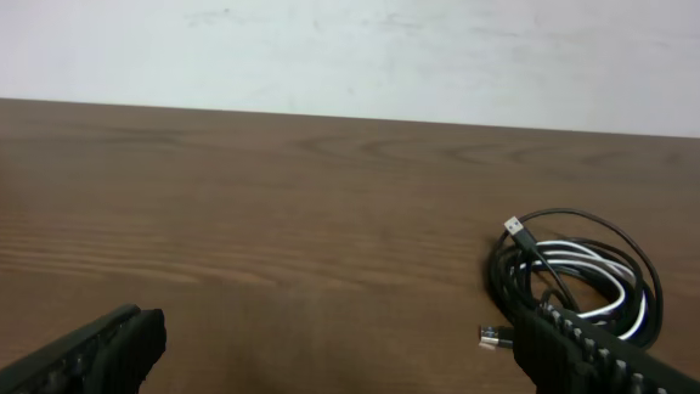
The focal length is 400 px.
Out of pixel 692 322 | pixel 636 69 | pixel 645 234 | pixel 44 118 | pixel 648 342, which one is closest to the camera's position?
pixel 648 342

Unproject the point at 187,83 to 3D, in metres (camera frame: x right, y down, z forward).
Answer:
(-0.242, -0.170, 0.579)

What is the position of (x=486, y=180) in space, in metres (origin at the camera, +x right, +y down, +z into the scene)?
(0.167, -0.020, 0.486)

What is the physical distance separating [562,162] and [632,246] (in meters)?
0.174

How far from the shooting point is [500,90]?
23.63 inches

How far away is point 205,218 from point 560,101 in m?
0.549

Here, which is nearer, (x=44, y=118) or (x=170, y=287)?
(x=170, y=287)

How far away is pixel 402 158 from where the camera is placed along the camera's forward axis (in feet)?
1.696

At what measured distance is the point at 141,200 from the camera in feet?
1.315

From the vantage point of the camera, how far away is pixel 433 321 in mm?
304

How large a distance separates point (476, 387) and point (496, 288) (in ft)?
0.278

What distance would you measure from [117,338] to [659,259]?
468mm

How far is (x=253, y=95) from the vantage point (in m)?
0.592

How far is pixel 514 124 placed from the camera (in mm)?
634

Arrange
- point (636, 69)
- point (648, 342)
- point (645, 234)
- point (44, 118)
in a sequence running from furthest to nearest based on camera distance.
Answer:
point (636, 69) → point (44, 118) → point (645, 234) → point (648, 342)

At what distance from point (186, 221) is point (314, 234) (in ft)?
0.406

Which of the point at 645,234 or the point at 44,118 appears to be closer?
the point at 645,234

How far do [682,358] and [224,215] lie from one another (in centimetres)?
39.4

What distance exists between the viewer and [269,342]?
0.277 meters

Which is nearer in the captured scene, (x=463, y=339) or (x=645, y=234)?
(x=463, y=339)

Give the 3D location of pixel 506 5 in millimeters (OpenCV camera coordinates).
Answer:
(213, -261, 533)

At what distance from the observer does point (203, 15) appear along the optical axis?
0.528 m

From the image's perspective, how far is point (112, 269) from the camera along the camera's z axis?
1.050ft
